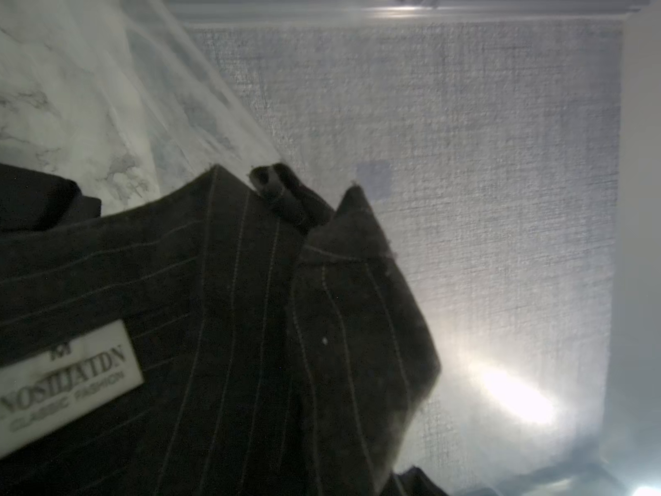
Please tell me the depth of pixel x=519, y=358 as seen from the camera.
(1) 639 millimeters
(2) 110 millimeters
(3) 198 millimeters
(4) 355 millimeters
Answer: 1
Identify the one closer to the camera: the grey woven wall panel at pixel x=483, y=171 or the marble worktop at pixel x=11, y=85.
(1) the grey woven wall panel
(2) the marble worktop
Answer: 2
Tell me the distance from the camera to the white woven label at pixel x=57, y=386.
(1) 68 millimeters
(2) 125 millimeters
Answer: 1
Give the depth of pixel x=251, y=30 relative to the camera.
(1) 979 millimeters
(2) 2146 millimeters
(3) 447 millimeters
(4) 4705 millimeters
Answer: 3
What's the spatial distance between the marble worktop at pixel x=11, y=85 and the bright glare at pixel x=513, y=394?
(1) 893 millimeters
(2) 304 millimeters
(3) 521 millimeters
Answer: 1
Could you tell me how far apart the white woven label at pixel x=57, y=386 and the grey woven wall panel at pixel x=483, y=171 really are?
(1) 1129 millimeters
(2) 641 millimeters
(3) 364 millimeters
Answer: 2
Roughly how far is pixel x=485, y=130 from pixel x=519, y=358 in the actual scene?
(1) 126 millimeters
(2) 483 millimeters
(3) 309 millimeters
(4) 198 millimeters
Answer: 2
